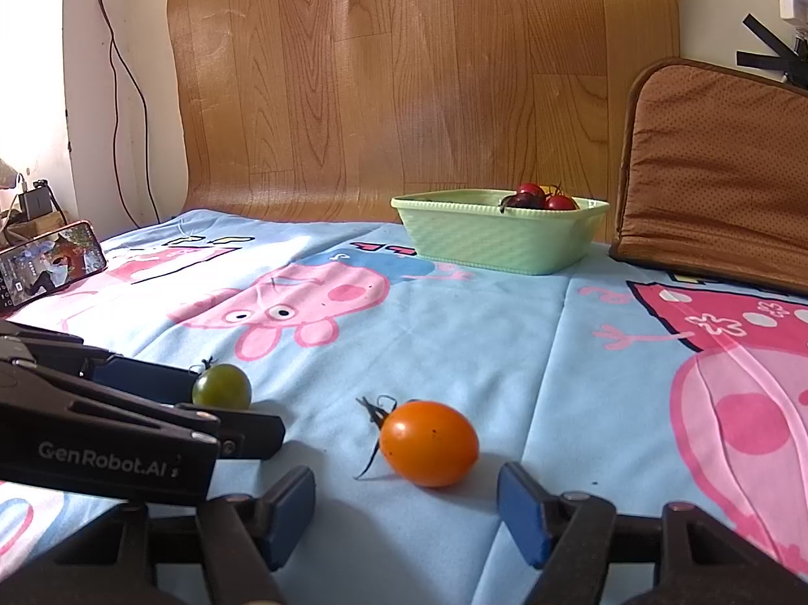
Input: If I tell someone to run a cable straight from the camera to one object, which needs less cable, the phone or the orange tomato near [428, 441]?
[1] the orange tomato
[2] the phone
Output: 1
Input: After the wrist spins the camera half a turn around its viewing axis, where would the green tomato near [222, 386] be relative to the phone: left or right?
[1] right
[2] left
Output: 2
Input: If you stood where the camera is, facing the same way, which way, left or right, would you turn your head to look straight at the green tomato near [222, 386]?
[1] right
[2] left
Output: 2
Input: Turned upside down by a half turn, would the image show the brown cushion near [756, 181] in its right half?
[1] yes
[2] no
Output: 2
